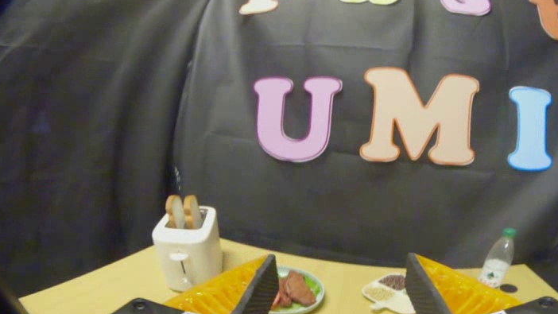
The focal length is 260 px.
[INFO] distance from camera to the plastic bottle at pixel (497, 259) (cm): 37
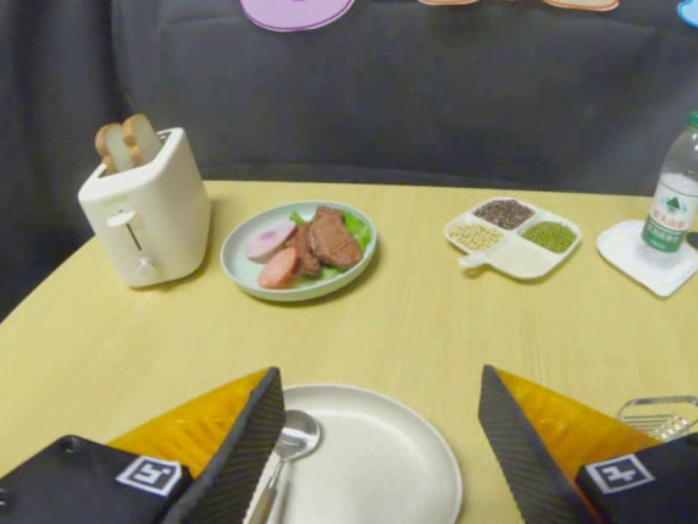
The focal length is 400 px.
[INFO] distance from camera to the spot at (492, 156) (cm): 69
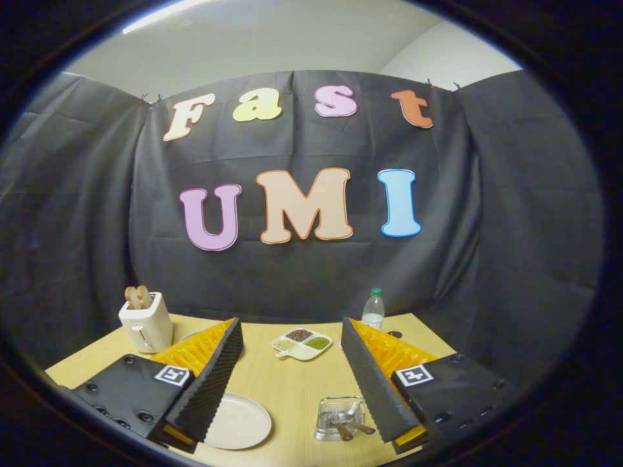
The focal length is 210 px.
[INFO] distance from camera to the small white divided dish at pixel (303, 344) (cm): 59
